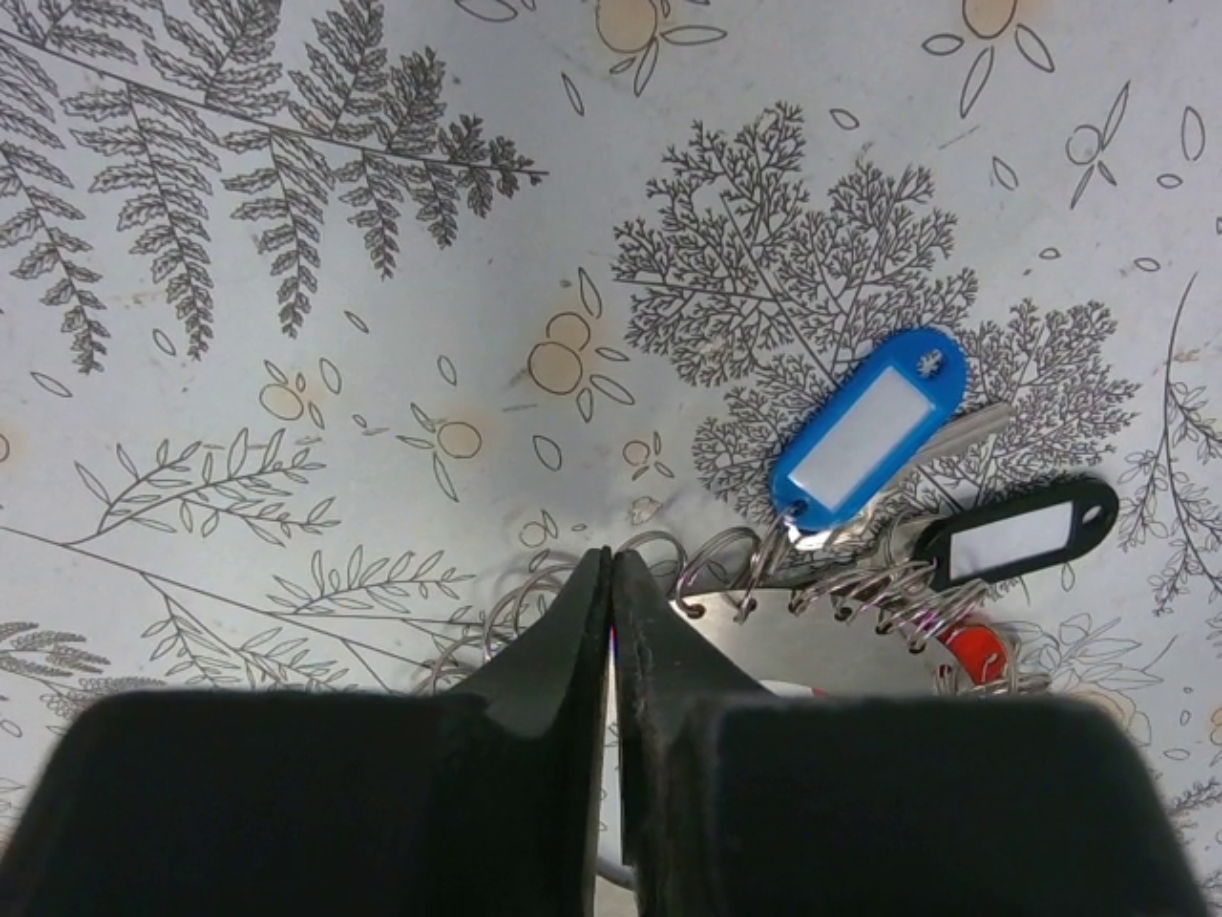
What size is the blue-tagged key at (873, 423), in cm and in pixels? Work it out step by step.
Physical size ≈ 4.9 cm
Endpoints: (784, 517), (953, 340)
Size in pixels = √((953 - 784)² + (517 - 340)²) = 245 px
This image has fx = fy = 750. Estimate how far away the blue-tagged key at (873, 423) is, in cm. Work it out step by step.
Distance = focal length × physical size / size in pixels = 750 × 4.9 / 245 = 15.0 cm
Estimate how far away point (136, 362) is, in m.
0.135
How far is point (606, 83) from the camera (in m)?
0.122
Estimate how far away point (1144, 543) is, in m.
0.179
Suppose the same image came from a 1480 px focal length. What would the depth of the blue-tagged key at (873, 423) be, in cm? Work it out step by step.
Distance = focal length × physical size / size in pixels = 1480 × 4.9 / 245 = 29.6 cm
